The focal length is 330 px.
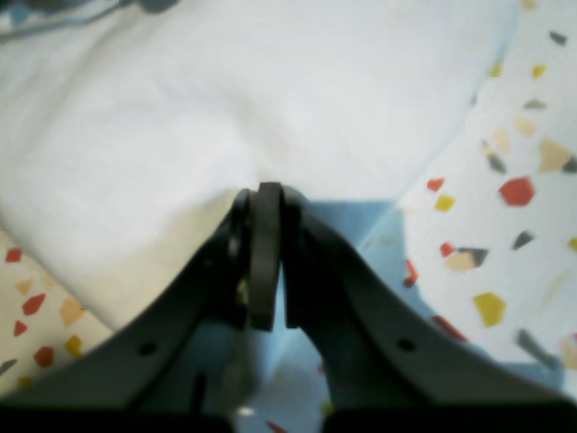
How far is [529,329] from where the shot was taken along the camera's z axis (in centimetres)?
13.0

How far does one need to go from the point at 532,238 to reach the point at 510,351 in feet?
0.152

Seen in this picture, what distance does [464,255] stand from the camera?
14.0cm

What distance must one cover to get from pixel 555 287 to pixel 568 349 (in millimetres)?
23

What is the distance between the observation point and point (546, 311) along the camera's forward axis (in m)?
0.131

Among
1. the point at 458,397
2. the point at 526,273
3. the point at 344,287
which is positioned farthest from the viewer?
the point at 526,273

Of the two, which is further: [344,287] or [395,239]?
[395,239]

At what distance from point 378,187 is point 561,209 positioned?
0.242 feet

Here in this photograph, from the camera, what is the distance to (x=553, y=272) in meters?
0.135

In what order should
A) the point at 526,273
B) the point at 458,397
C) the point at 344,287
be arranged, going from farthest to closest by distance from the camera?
the point at 526,273 > the point at 344,287 > the point at 458,397

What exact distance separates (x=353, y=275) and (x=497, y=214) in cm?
10.1

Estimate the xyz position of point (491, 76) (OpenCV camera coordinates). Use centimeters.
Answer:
(9.6, -6.6, 15.9)

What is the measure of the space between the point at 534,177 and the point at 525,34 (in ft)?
0.242

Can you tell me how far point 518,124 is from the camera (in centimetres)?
15.2

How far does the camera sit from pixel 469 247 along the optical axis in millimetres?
140

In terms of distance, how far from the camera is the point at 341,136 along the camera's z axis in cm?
15.1

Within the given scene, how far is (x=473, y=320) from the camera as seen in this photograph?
132 mm

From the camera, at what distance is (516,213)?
142mm

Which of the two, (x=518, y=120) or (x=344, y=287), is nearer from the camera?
(x=344, y=287)

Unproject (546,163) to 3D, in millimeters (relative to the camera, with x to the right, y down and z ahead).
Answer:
(111, -23, 146)

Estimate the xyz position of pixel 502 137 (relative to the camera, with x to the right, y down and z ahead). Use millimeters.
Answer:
(95, -35, 151)

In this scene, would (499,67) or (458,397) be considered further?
(499,67)
